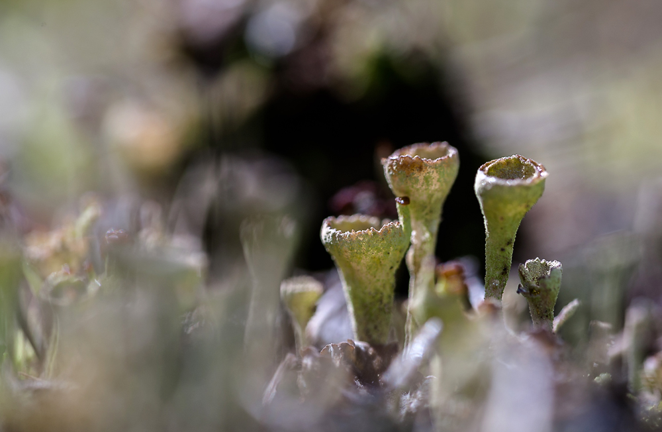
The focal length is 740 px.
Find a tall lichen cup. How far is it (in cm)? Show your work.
Location: (425, 205)
Endpoints: (409, 340), (425, 144)
Apparent span = sqrt((425 - 409)^2 + (340 - 144)^2) = 197 px
Real span ≈ 1.5 cm
Distance = focal length * real span / apparent span = 740 * 1.5 / 197 = 5.6 cm
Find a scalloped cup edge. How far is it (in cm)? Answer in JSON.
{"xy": [357, 219], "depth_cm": 6.0}
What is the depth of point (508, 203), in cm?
5.1
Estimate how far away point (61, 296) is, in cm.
5.6
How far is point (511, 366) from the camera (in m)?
0.047
